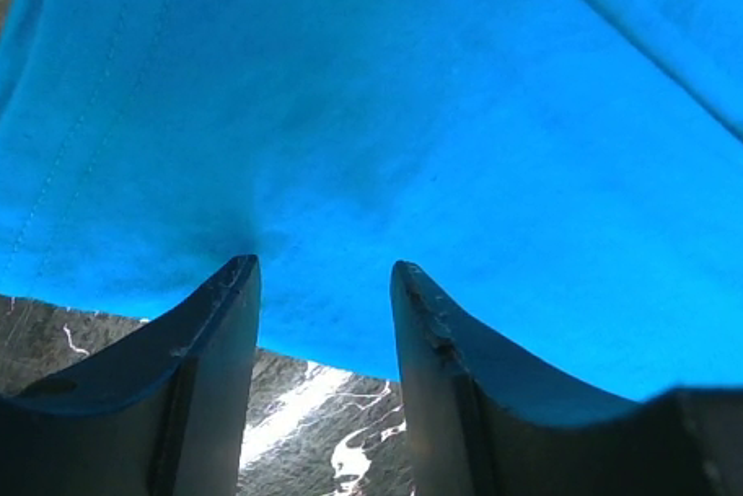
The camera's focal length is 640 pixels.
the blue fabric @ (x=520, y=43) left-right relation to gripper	right
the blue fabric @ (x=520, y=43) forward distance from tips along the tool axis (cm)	3.3
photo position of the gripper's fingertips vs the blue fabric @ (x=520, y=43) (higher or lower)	lower
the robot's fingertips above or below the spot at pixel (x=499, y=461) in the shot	above
